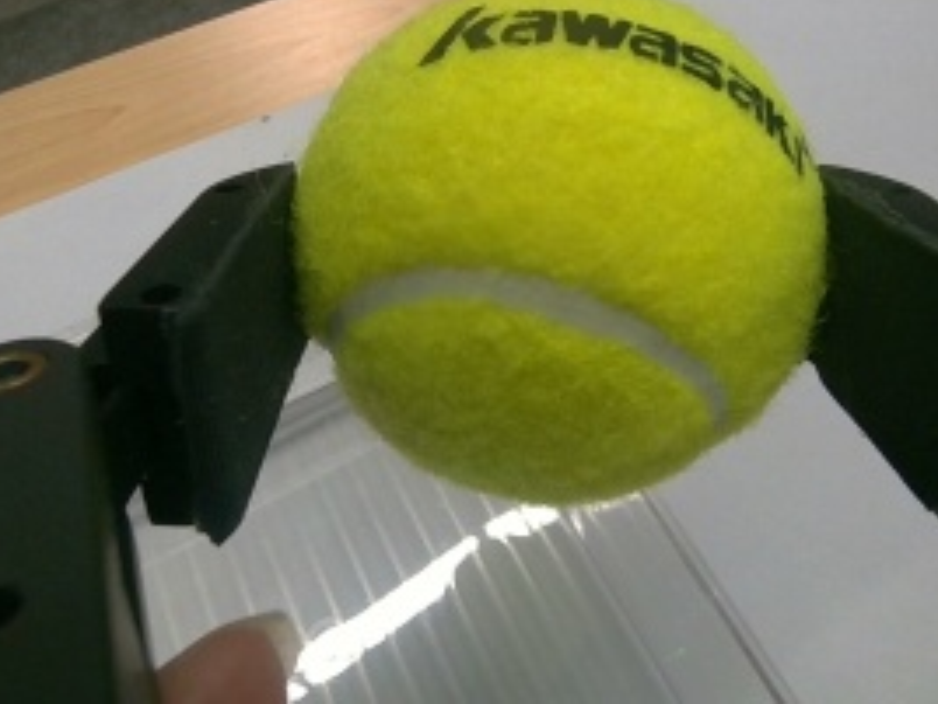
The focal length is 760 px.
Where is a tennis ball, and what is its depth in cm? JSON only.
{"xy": [558, 208], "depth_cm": 8.1}
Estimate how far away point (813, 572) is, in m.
0.216
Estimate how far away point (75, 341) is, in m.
0.260
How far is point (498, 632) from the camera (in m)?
0.207
